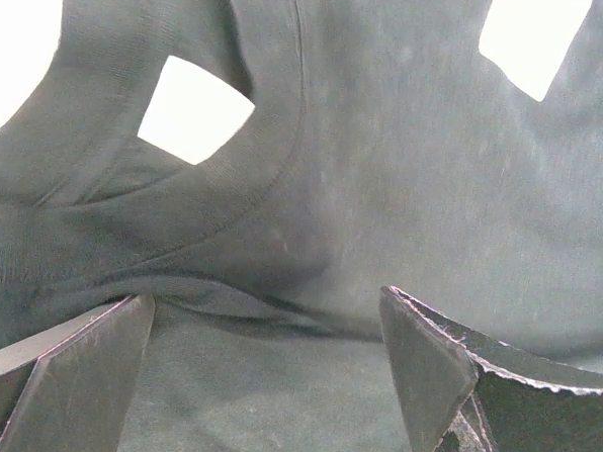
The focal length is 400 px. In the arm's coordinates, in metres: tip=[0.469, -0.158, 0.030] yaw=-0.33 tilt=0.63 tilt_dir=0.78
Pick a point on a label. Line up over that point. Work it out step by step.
Label: at (534, 19)
Going straight down, the gripper lands at: (256, 283)
Gap right in the picture ≈ 0.127 m
Gap up in the picture ≈ 0.106 m
Picture right, in the arm's axes = (cos(yaw), sin(yaw)) = (cos(-0.33), sin(-0.33)) = (0.946, -0.324)
Picture up, in the arm's axes = (-sin(yaw), cos(yaw)) = (0.324, 0.946)
Move = gap right × picture right + gap up × picture up = 0.127 × (0.946, -0.324) + 0.106 × (0.324, 0.946) = (0.154, 0.059) m
New position = tip + move = (0.469, -0.158) + (0.154, 0.059) = (0.623, -0.099) m
Length of the move = √(0.154² + 0.059²) = 0.165 m
Lined up before the move (within 0.02 m)? 0.165 ≥ 0.02, so no
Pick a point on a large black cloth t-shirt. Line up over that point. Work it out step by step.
Large black cloth t-shirt: at (391, 161)
Going straight down, the gripper lands at: (256, 283)
Gap right in the picture ≈ 0.060 m
Gap up in the picture ≈ 0.046 m
Picture right, in the arm's axes = (cos(yaw), sin(yaw)) = (cos(-0.33), sin(-0.33)) = (0.946, -0.324)
Picture up, in the arm's axes = (-sin(yaw), cos(yaw)) = (0.324, 0.946)
Move = gap right × picture right + gap up × picture up = 0.060 × (0.946, -0.324) + 0.046 × (0.324, 0.946) = (0.072, 0.024) m
New position = tip + move = (0.469, -0.158) + (0.072, 0.024) = (0.541, -0.134) m
Length of the move = √(0.072² + 0.024²) = 0.076 m
Lined up before the move (within 0.02 m)? 0.076 ≥ 0.02, so no
